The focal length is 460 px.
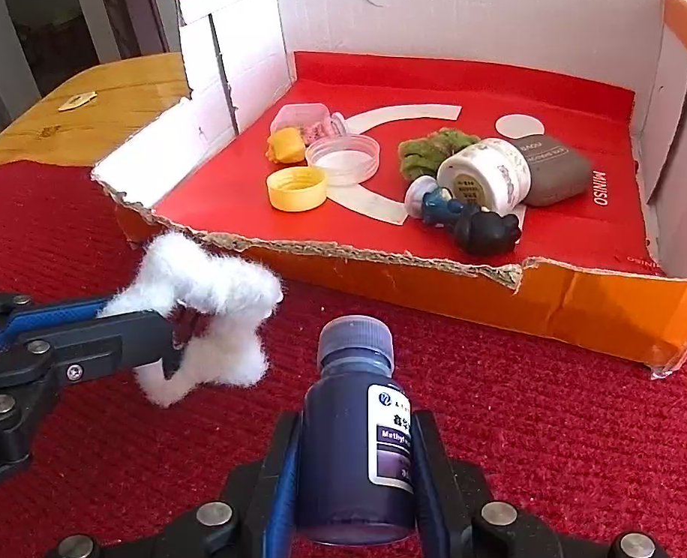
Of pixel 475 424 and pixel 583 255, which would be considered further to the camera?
pixel 583 255

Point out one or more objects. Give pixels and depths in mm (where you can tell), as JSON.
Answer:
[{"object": "dark purple bottle", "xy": [355, 451], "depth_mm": 95}, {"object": "white jar", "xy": [487, 173], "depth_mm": 187}, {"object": "grey case", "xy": [554, 169], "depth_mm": 210}, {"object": "yellow cap", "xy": [295, 188], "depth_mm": 239}, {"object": "clear lid", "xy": [345, 159]}, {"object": "green scrunchie", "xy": [427, 151], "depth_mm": 220}]

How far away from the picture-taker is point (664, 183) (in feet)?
0.662

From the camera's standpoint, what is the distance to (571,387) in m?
0.153

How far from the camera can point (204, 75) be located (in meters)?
0.267

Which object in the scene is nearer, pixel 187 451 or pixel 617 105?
pixel 187 451

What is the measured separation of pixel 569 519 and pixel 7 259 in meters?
0.344

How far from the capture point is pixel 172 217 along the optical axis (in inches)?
9.42

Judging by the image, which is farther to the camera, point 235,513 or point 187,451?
point 187,451

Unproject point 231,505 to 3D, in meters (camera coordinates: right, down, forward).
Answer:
(-0.021, 0.042, 0.078)

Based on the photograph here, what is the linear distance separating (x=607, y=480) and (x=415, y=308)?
10.0 cm

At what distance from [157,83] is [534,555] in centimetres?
51.9

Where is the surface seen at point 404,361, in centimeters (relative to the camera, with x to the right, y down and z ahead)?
(2.3, 3.1, 17.0)

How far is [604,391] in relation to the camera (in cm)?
15.0

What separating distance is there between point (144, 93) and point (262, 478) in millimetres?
459

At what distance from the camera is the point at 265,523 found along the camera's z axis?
74 mm

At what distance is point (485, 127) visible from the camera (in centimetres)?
28.2

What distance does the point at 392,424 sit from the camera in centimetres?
10.2
